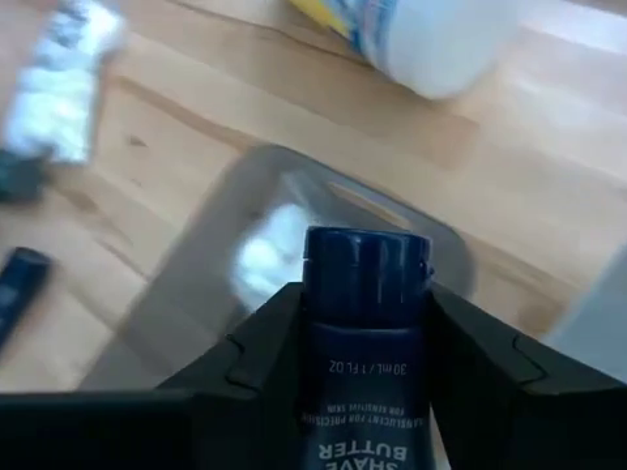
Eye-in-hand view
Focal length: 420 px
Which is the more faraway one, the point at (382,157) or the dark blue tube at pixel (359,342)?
Probably the point at (382,157).
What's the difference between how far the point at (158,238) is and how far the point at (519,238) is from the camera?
by 0.061 metres
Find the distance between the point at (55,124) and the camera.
Approximately 0.377 metres.
